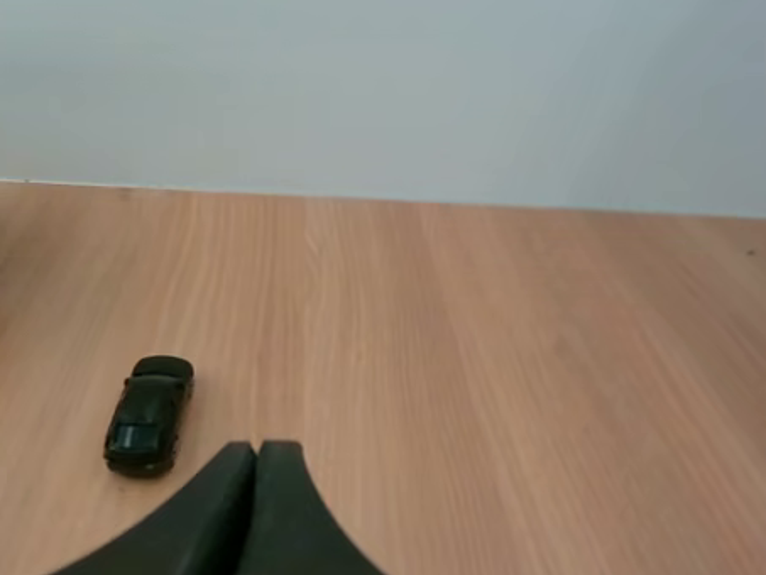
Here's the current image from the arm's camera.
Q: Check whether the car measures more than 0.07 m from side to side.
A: no
